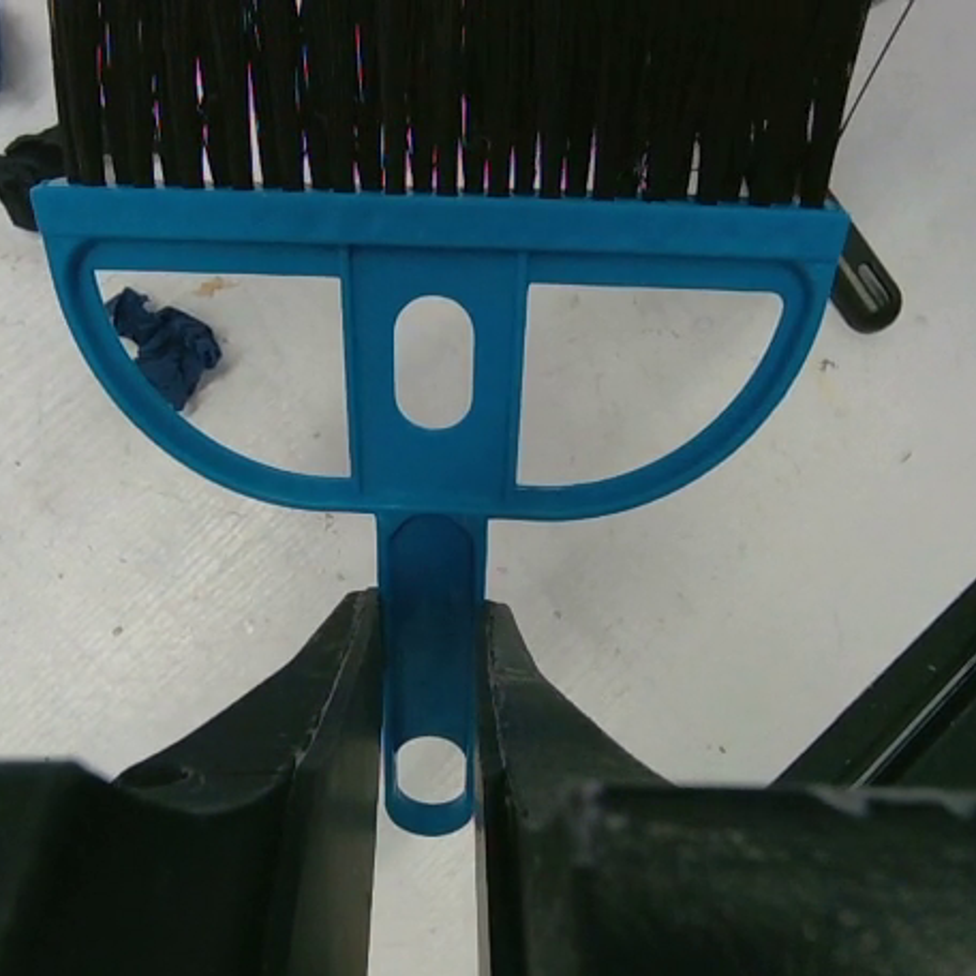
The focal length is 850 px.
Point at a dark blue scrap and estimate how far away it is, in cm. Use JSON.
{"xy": [178, 347], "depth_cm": 29.7}
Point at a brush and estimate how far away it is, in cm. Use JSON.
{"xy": [469, 150], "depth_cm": 10.6}
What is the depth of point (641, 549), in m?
0.33
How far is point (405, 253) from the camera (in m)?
0.11
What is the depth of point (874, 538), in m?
0.34
